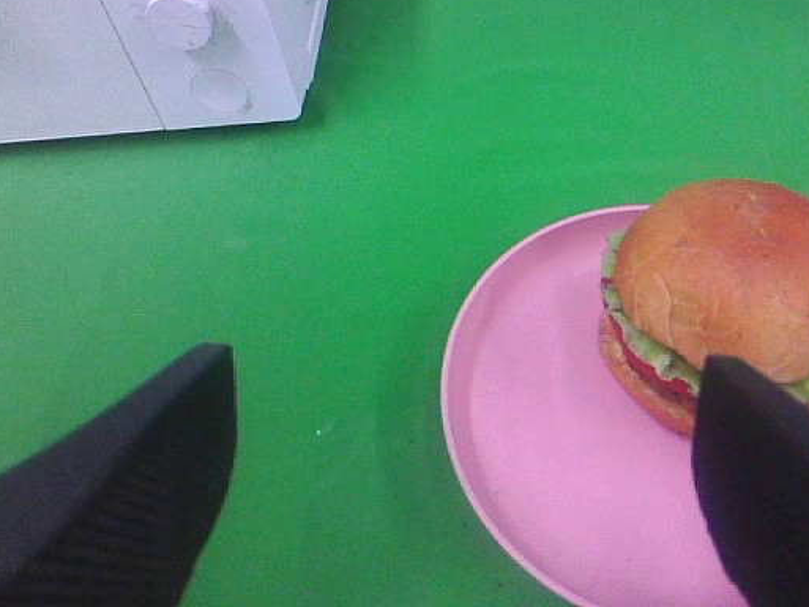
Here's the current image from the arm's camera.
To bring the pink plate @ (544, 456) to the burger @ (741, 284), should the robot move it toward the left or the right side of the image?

right

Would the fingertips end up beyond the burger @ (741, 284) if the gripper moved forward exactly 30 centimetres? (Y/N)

Y

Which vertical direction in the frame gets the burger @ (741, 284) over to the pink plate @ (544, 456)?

down

